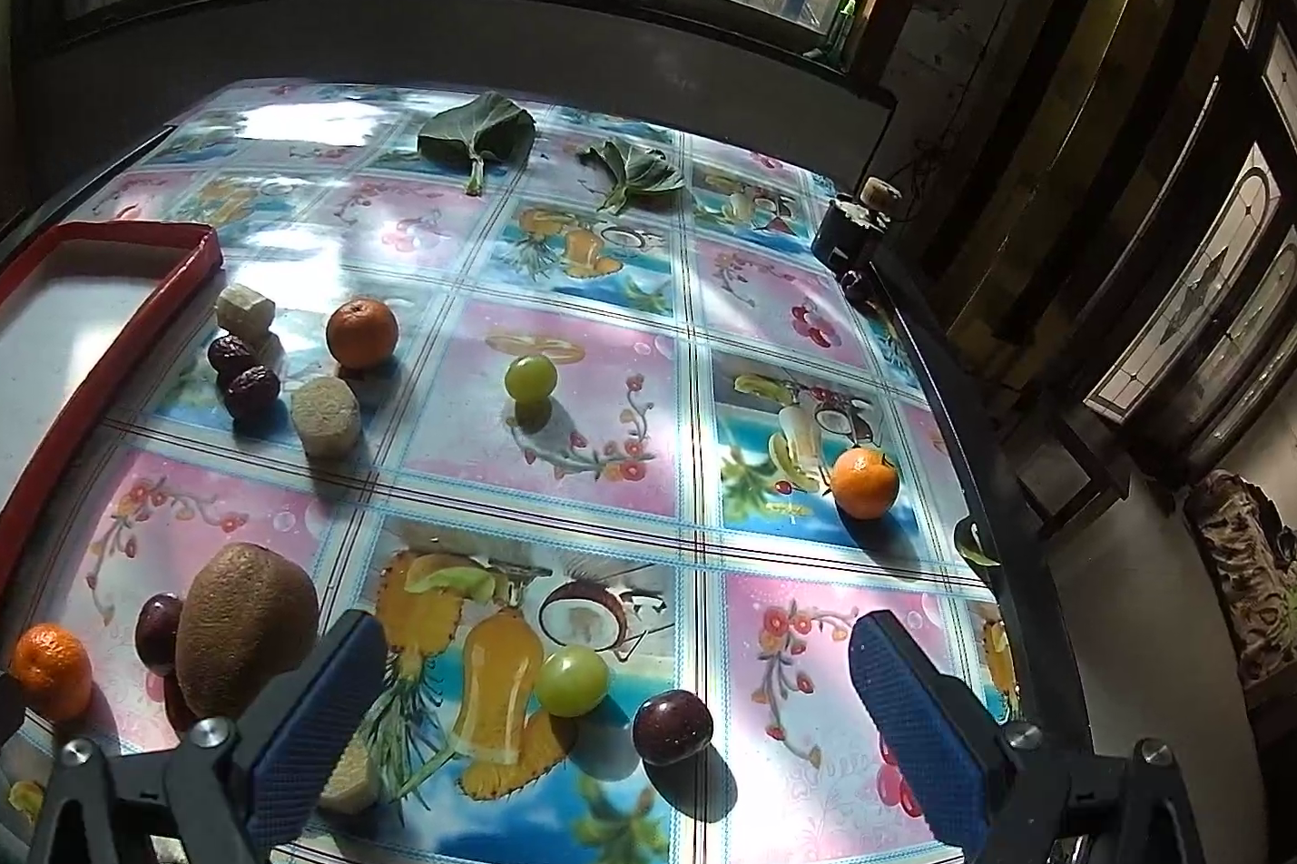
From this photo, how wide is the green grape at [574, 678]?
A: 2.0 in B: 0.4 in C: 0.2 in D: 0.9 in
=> D: 0.9 in
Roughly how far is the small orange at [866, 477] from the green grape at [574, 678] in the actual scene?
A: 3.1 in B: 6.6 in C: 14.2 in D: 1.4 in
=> B: 6.6 in
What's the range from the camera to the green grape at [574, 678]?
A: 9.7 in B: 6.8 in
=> B: 6.8 in
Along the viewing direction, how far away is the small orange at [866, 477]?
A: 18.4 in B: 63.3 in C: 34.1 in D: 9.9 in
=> D: 9.9 in
